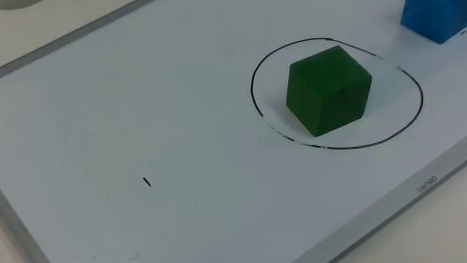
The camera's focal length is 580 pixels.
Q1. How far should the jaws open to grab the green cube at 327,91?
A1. 2.9 inches

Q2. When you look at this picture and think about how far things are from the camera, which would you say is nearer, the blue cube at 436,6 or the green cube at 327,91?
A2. The green cube

